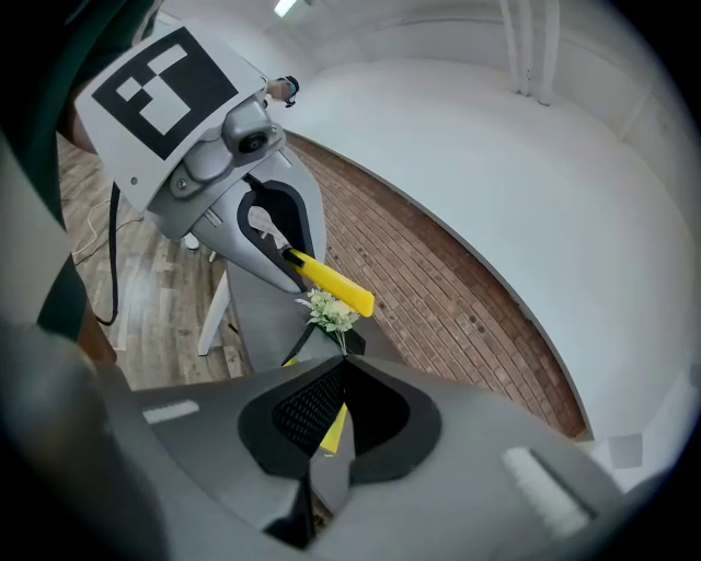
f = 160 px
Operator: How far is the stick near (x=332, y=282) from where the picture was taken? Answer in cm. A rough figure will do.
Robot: Roughly 12 centimetres
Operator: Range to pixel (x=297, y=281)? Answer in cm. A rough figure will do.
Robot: Roughly 13 centimetres
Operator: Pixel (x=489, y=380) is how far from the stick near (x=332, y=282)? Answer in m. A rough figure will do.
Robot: Roughly 1.09 metres
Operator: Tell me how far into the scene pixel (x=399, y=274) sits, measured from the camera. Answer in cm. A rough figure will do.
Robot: Roughly 103 centimetres
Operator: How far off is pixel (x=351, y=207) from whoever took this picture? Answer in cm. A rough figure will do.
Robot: Roughly 131 centimetres
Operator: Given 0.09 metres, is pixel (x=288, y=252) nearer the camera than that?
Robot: No
